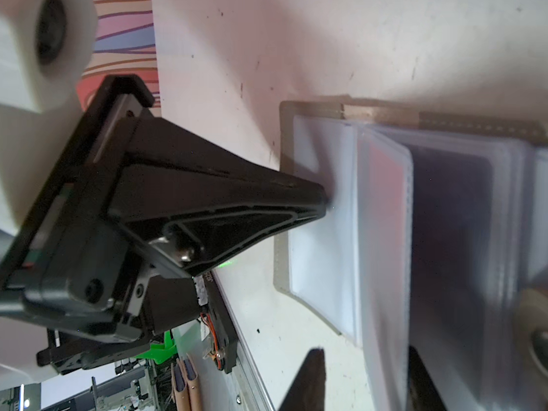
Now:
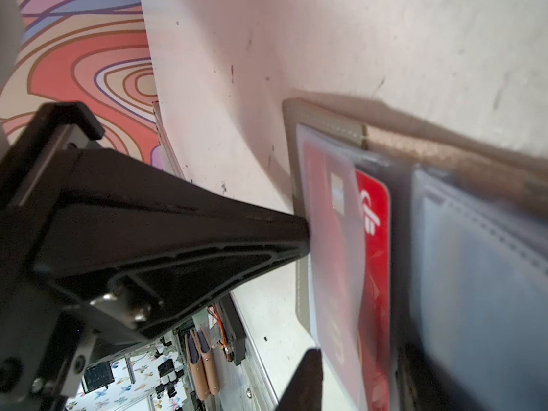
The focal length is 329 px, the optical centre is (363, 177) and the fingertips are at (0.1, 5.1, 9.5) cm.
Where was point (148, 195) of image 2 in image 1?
[192, 159]
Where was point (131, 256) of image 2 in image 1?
[180, 208]
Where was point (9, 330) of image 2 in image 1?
[93, 259]
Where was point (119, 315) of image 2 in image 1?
[170, 254]
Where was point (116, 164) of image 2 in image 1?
[166, 131]
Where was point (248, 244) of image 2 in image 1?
[272, 205]
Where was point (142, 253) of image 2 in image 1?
[189, 207]
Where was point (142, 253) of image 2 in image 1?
[189, 206]
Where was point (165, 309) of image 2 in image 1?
[205, 253]
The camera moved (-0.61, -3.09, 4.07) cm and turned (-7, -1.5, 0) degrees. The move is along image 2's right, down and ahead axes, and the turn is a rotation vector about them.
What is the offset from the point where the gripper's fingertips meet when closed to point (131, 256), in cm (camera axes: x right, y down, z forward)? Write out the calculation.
Same point in image 1: (180, 208)
Lens distortion: small
Corrected for the turn = (180, 208) rotated by (7, 1.5, 0) degrees = (192, 168)
Parallax in y = 168 - 256 = -88 px
Pixels from centre = 168 - 177 = -9 px
Depth = (focal length * move down - pixels from centre * move ahead) / parallax = (329 * (-3.09) - (-9) * 4.07) / (-88) = (-1016.61 - (-36.63)) / (-88) = -979.98 / (-88) = 11.1 cm
Right of the camera ≈ -7.8 cm
Down from the camera ≈ 2.5 cm
Offset = (right, down, depth) - fingertips = (-7.8, 2.5, 11.1) - (0.1, 5.1, 9.5) = (-7.9, -2.6, 1.6) cm
Between the fingers? no
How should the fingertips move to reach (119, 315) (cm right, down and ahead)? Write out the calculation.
Same point in image 1: (170, 254)
Lens distortion: small
Corrected for the turn = (170, 254) rotated by (7, 1.5, 0) degrees = (185, 212)
Parallax in y = 212 - 315 = -103 px
Pixels from centre = 212 - 177 = 35 px
Depth = (focal length * move down - pixels from centre * move ahead) / parallax = (329 * (-3.09) - 35 * 4.07) / (-103) = (-1016.61 - 142.45) / (-103) = -1159.06 / (-103) = 11.3 cm
Right of the camera ≈ -8.4 cm
Down from the camera ≈ 4.4 cm
Offset = (right, down, depth) - fingertips = (-8.4, 4.4, 11.3) - (0.1, 5.1, 9.5) = (-8.5, -0.7, 1.8) cm
Between the fingers? no
